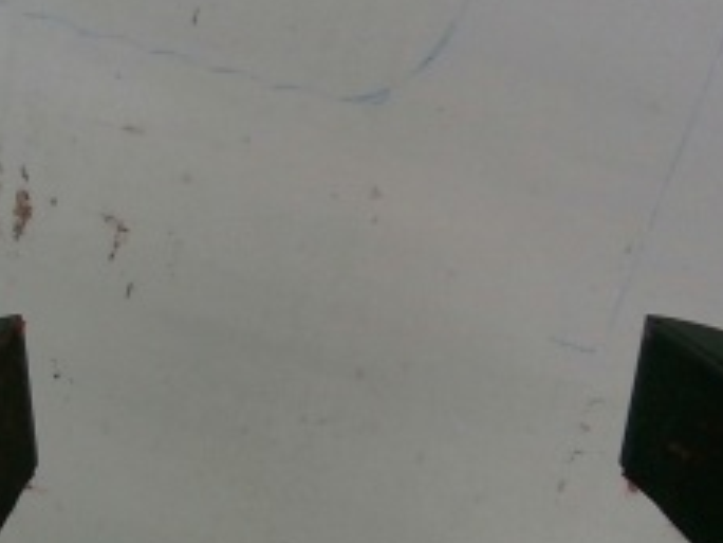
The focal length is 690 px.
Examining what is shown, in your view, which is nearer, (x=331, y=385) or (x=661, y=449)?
(x=661, y=449)

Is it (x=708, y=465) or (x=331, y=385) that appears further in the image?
(x=331, y=385)

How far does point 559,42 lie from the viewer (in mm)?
217

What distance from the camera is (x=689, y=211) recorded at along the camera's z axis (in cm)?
22.5

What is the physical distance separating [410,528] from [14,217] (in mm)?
175

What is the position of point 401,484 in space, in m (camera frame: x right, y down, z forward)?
(0.013, 0.074, 0.239)

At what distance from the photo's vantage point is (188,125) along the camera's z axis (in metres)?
0.219

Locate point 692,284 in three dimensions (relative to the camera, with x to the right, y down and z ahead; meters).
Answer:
(0.100, 0.004, 0.228)

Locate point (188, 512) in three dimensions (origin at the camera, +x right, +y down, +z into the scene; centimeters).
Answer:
(-6.3, 8.8, 24.0)

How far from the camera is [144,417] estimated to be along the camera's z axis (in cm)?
23.5

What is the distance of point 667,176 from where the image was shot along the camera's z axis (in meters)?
0.223

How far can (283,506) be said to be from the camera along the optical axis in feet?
0.788

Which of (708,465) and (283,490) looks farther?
(283,490)

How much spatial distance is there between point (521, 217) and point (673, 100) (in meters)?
0.054

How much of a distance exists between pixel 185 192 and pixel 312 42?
0.061m

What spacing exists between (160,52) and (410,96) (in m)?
0.080

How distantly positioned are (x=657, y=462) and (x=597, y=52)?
0.510ft

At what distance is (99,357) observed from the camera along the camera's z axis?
0.758ft

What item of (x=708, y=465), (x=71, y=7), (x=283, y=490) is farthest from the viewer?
(x=283, y=490)

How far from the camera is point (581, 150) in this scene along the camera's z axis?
0.728ft

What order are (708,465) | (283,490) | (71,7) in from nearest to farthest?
(708,465) < (71,7) < (283,490)

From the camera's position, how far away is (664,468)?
0.092 metres

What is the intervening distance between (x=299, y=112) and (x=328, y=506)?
135mm
